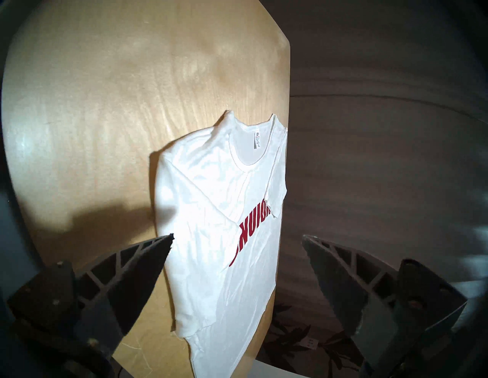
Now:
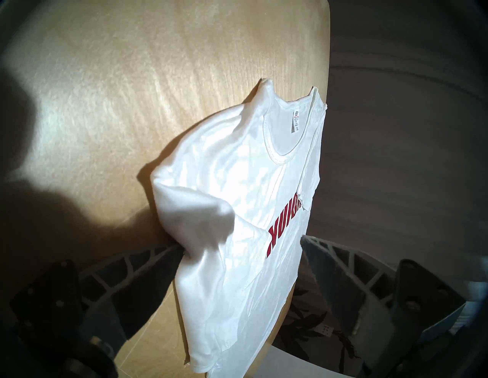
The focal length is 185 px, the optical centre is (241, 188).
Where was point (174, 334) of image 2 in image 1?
[163, 292]
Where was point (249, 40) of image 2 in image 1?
[217, 85]
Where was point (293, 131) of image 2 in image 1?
[255, 147]
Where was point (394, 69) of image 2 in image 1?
[355, 93]
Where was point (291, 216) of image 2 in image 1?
[261, 220]
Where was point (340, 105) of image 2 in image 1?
[307, 128]
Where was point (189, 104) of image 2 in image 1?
[180, 125]
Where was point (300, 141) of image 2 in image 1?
[263, 155]
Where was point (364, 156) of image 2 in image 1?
[331, 172]
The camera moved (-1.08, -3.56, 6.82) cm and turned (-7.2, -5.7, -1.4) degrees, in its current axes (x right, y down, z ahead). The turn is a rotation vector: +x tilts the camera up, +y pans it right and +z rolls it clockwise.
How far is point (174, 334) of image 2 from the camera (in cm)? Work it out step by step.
Match in image 1: (163, 292)
Lens distortion: too large to triangulate
Depth ≈ 13.4 cm
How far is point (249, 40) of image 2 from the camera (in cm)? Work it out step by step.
Match in image 1: (217, 85)
Lens distortion: too large to triangulate
Depth ≈ 13.0 cm
